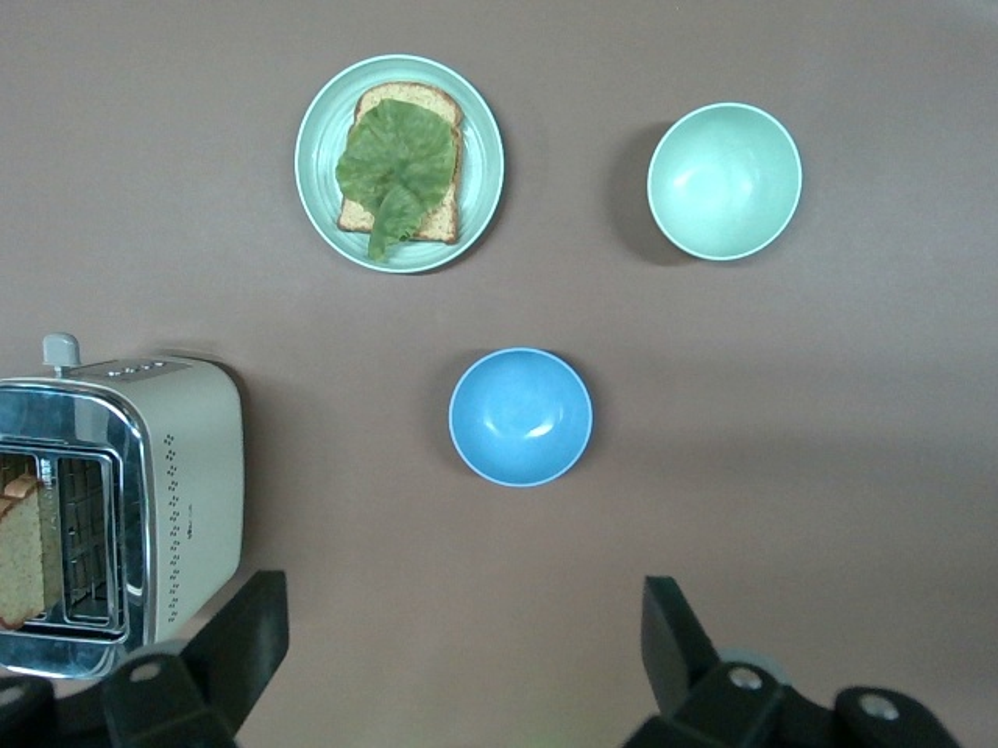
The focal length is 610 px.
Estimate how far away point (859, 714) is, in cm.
9.4
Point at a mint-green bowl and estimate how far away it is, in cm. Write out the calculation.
Location: (725, 175)
Edge pixels: (725, 103), (725, 259)
Size in pixels = 259 - 103 = 156 px
Actual size: about 13.6 cm
Distance = focal length * actual size / size in pixels = 610 * 13.6 / 156 = 53.2 cm
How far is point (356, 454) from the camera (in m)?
0.642
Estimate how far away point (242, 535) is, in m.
0.659
